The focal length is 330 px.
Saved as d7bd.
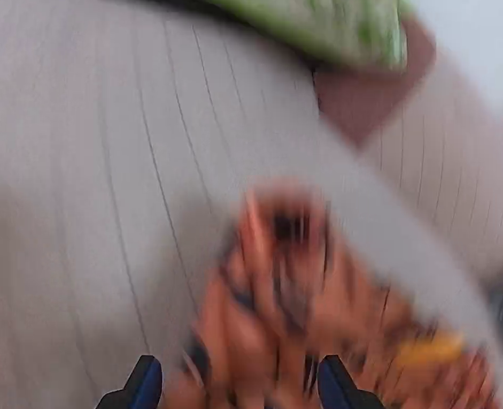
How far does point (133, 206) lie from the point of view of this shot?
about 7.1 in
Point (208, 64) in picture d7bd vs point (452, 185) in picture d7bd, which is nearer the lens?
point (208, 64) in picture d7bd
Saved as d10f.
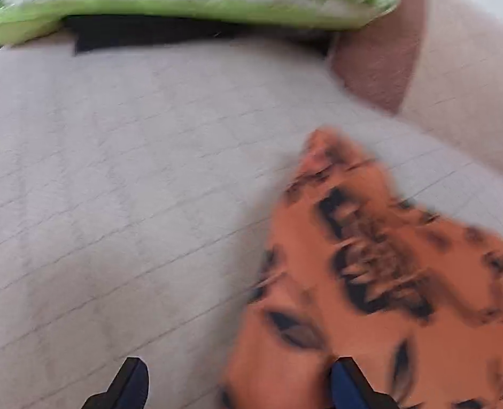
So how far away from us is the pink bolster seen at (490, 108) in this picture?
about 13.1 in
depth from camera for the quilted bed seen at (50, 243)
about 6.0 in
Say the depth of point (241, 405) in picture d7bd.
about 4.3 in
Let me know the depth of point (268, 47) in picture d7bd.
about 13.1 in
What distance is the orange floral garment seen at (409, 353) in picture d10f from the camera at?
about 5.0 in
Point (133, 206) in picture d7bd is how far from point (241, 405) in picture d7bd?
about 4.8 in
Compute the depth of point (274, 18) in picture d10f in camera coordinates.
about 11.0 in
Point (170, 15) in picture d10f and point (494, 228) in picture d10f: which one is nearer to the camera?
point (494, 228) in picture d10f
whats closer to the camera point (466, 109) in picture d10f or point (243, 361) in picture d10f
point (243, 361) in picture d10f
